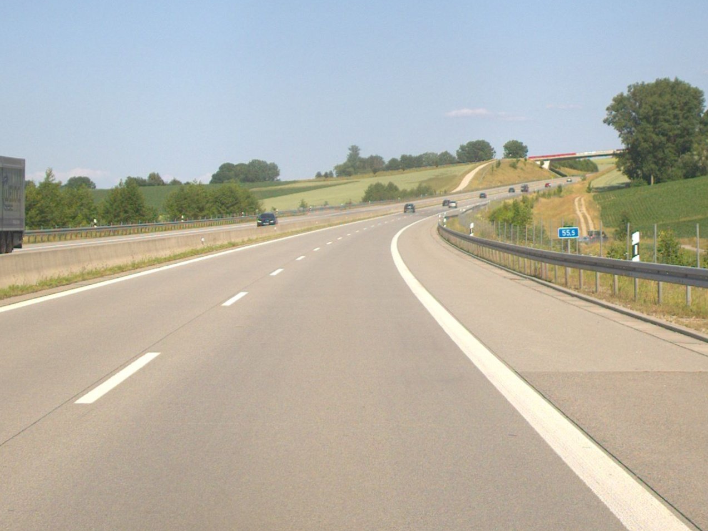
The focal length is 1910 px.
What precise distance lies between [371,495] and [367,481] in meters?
0.67

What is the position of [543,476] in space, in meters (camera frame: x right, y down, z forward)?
(1.16, 1.28, 11.67)

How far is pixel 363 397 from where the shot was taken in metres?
16.7

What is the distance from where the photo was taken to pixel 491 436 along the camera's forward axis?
13.9m

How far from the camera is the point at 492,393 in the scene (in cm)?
1718

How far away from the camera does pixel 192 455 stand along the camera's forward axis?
12.4 m

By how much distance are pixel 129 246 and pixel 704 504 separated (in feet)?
151

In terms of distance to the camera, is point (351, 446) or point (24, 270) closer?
point (351, 446)

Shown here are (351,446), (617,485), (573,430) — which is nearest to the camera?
(617,485)

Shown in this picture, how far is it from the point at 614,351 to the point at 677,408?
6.97 metres

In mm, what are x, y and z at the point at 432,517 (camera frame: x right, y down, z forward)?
(408, 1304, 9934)

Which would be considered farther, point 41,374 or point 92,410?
point 41,374

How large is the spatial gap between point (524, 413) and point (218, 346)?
8357 millimetres

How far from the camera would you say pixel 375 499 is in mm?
10585

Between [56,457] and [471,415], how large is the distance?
400cm

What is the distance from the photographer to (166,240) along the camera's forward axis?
65.0 meters

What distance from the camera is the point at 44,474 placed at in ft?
37.7

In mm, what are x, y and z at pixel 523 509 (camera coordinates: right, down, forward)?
(911, 1305, 10280)

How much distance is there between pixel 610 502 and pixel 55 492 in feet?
10.2

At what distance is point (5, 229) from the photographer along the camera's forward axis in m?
71.7

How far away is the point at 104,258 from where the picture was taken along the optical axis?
50546mm

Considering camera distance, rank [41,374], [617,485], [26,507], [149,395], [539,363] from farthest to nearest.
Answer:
[539,363] → [41,374] → [149,395] → [617,485] → [26,507]

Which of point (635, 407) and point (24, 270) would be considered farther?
point (24, 270)
